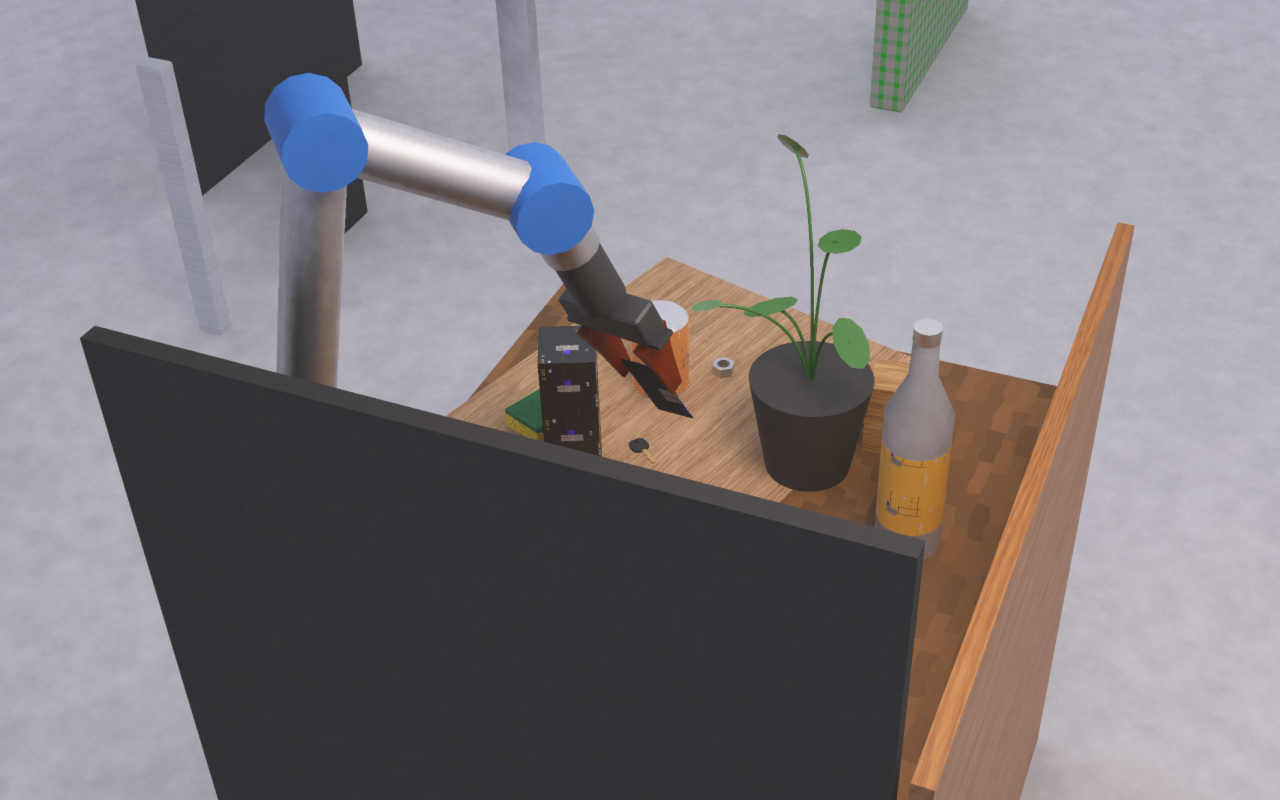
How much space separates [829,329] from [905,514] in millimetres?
458

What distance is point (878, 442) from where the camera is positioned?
1.98 meters

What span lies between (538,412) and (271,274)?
5.700 ft

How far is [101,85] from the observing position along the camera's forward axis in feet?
14.24

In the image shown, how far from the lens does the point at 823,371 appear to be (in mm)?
1896

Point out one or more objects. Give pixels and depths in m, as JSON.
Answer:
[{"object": "bottle", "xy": [917, 446], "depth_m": 1.729}, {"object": "box", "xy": [569, 390], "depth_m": 1.850}]

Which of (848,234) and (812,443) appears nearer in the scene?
(848,234)

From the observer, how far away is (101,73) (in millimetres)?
4397

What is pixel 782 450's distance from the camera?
189.0 cm

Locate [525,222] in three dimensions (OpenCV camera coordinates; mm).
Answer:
(-102, -158, 1431)

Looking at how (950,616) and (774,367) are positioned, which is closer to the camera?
(950,616)

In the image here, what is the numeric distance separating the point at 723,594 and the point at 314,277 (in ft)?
1.55

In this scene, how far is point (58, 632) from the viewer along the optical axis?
273.4 cm

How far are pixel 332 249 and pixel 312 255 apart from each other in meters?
0.02

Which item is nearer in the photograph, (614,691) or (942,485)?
(614,691)

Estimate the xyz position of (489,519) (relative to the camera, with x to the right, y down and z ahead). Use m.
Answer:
(-0.121, 0.096, 1.299)

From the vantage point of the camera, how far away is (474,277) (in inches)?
139.92

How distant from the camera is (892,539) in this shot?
3.779 feet
